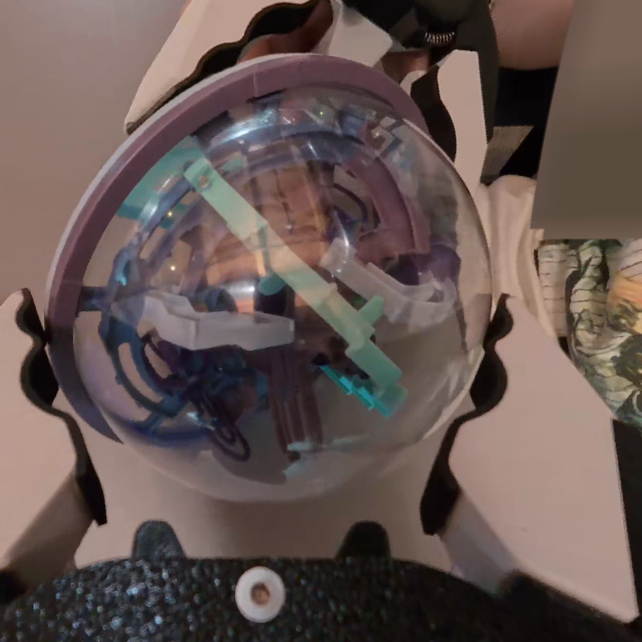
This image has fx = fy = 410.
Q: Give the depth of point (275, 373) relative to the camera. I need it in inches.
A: 4.2 in
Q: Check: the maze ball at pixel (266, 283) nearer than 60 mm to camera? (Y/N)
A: N
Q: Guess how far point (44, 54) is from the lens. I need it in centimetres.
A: 25.2 cm
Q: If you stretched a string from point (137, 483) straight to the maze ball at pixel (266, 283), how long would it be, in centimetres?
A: 16.3 cm
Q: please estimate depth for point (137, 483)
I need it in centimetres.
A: 20.2 cm
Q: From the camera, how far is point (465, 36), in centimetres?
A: 18.7 cm
